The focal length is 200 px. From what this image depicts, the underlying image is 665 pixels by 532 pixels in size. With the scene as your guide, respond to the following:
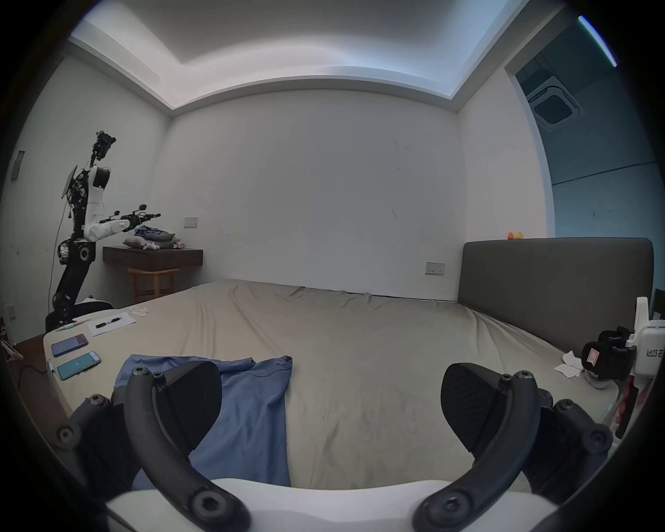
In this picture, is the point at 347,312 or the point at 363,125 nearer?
the point at 347,312

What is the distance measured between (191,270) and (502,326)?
2.424 m

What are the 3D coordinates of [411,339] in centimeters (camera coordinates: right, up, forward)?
(31.7, -29.1, 72.2)

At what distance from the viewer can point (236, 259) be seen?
153.0 centimetres

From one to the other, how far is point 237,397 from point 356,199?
4.720 feet

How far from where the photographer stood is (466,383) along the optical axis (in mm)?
63

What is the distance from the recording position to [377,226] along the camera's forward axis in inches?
57.87

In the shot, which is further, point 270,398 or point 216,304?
point 216,304

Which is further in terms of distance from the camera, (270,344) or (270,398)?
(270,344)

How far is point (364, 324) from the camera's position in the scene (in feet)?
2.860

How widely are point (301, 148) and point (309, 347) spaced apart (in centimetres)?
150.1

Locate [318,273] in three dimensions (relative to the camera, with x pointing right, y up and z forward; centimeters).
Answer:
(-11.4, -5.2, 151.5)

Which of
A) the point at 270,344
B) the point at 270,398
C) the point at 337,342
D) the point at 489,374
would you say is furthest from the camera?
the point at 337,342

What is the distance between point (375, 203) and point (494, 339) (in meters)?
1.213

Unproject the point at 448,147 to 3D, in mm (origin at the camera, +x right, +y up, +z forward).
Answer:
(1045, 1088, 1380)

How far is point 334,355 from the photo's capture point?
573 mm

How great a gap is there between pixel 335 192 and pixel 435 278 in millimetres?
1065

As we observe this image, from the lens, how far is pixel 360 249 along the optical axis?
1.489 metres

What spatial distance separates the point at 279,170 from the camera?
4.770 ft

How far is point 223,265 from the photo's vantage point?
1.539 metres

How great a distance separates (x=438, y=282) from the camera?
58.33 inches

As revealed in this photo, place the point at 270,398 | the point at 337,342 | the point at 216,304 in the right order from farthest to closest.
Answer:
the point at 216,304 > the point at 337,342 > the point at 270,398

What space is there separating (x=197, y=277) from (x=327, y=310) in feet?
4.411
